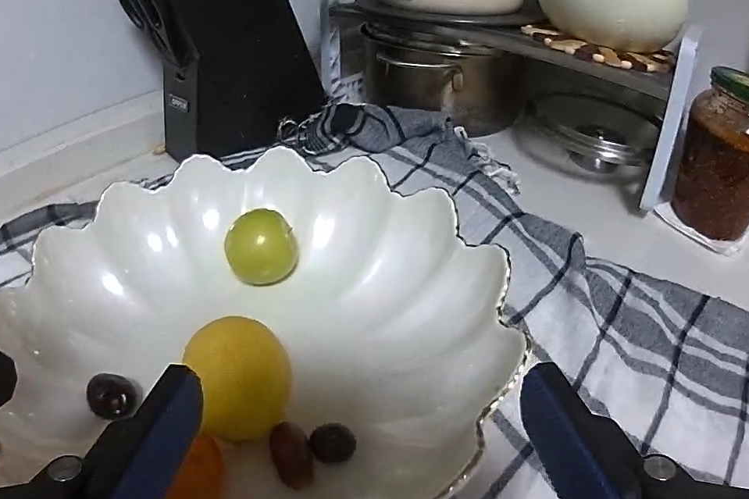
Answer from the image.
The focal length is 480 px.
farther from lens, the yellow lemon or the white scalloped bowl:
The white scalloped bowl
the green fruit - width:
0.047 metres
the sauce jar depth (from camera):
0.318 metres
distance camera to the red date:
0.202 metres
